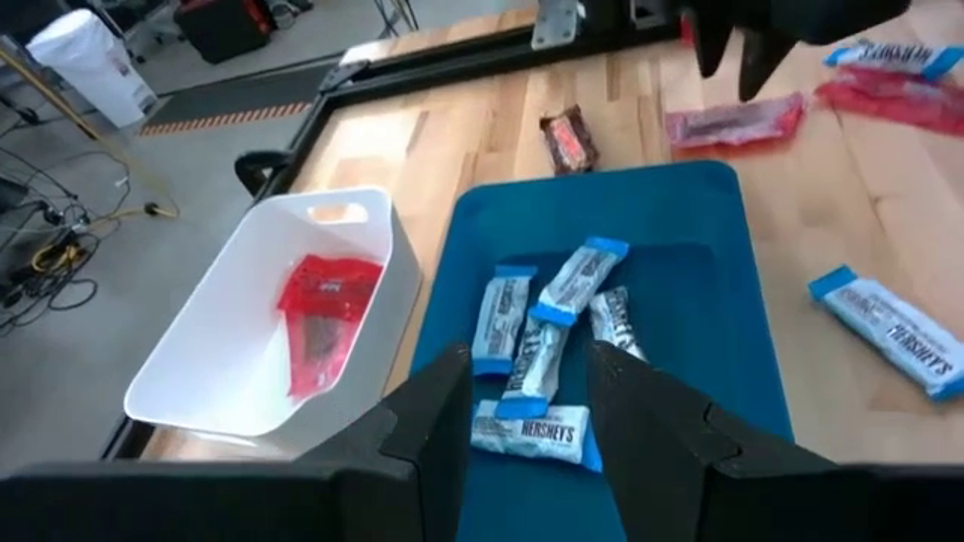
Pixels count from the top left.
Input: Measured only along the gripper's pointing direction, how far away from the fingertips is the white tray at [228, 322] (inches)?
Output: Looks like 9.5 inches.
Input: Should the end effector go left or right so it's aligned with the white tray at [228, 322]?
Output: Left, judging by the image.
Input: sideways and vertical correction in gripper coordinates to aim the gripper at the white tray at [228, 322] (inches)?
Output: Go 8.3 inches to the left and 4.2 inches down.
